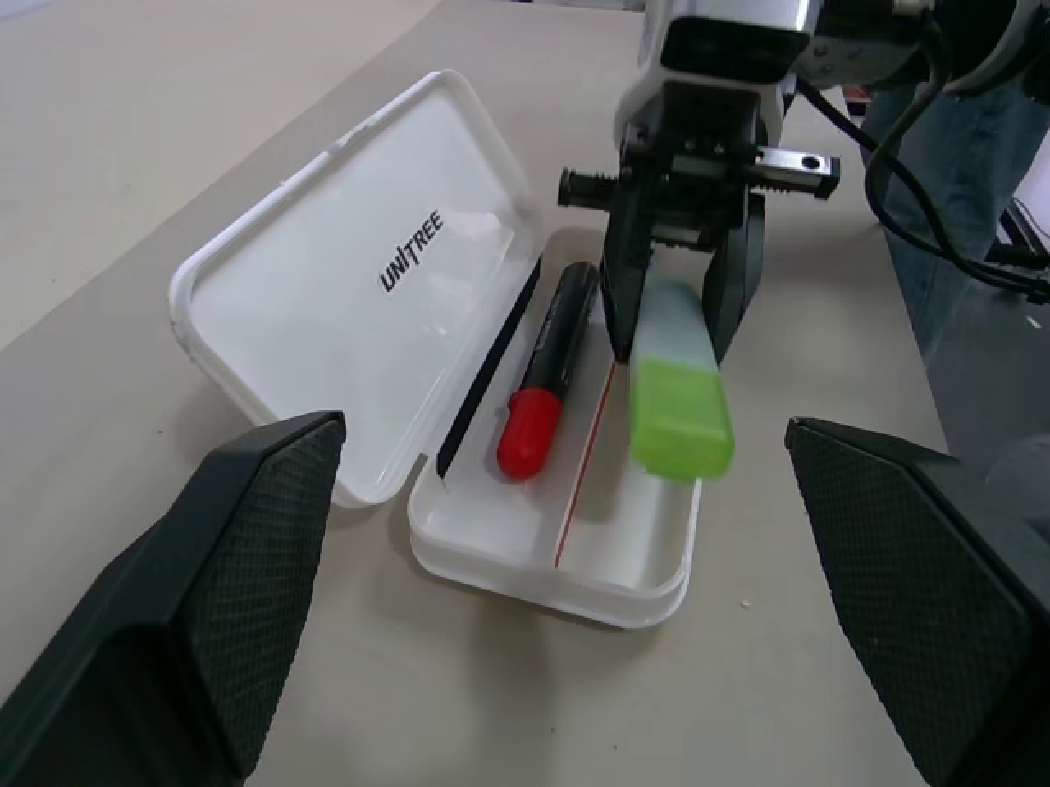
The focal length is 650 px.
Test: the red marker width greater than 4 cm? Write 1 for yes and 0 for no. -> 0
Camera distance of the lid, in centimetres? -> It's roughly 22.2 cm from the lens.
